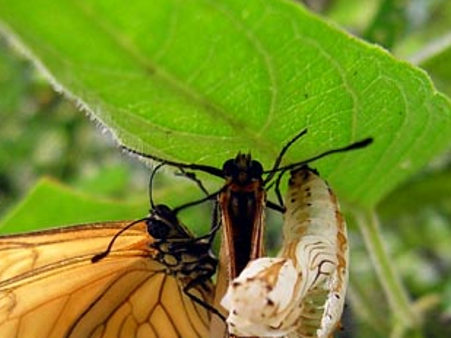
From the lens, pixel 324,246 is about 15.0 cm away.
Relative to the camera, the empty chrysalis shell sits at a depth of 14.4 cm.
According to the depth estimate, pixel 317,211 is 15.2 cm from the camera.
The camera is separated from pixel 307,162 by 15.2 cm.
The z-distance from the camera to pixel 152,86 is 13.3 cm.
